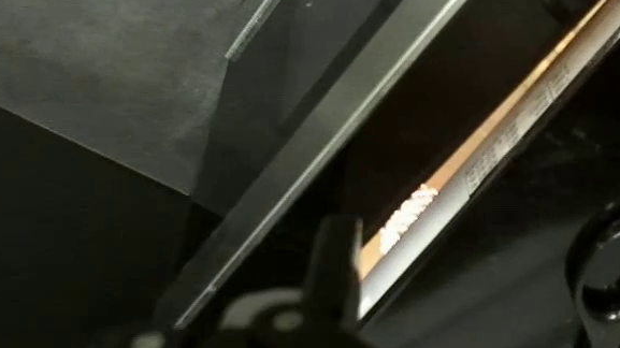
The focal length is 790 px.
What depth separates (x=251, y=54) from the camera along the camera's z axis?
0.44 meters

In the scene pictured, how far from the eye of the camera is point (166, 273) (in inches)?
22.83

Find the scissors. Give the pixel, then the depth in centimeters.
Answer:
(608, 334), 25.9 centimeters

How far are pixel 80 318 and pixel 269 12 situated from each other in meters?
0.22

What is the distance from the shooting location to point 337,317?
0.12 m

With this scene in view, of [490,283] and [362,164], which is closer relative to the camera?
[362,164]

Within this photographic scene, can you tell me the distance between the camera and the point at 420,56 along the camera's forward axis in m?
0.21

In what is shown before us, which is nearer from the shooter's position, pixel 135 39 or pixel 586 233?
pixel 586 233

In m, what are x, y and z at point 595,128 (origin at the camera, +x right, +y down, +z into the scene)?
(0.083, -0.013, 0.220)

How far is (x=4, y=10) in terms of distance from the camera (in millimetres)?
566

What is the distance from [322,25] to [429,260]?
4.76 inches

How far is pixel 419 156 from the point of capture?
9.09 inches

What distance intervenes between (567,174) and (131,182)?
45.1 centimetres

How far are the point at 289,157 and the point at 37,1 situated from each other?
362 millimetres

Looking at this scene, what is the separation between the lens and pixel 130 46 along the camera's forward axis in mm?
577

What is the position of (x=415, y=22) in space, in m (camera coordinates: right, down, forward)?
(0.030, -0.043, 0.219)

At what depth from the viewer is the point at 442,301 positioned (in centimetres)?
26.6
